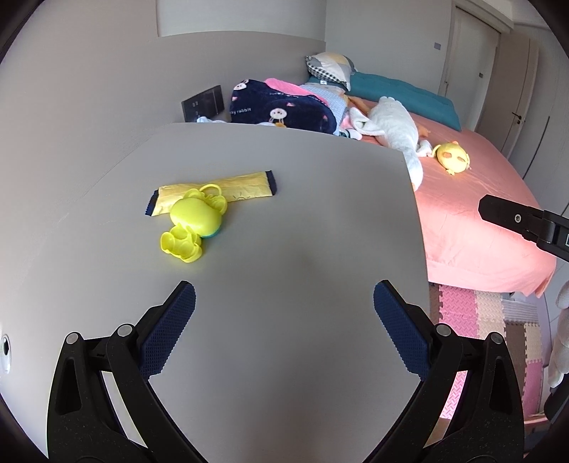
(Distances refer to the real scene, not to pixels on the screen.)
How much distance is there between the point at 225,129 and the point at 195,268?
29.2 centimetres

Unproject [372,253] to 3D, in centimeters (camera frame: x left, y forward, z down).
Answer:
(-8.1, 19.5, 2.4)

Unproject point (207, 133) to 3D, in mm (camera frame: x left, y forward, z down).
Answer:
(145, 362, -173)

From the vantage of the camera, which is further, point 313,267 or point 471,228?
point 471,228

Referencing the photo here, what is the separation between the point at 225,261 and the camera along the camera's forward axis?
18.5 centimetres

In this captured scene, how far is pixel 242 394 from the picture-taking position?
114 millimetres

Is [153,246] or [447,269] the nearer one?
[153,246]

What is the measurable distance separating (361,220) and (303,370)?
156 millimetres

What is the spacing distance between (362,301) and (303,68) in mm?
1738

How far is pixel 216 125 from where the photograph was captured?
1.274ft

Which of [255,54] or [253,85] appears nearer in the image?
[253,85]

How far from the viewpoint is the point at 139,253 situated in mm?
185

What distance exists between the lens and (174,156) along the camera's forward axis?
31.2 cm

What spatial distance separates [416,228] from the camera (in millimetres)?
217

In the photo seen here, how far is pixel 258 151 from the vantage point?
0.31 meters

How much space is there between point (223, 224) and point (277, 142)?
0.597 ft

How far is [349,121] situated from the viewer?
0.90m
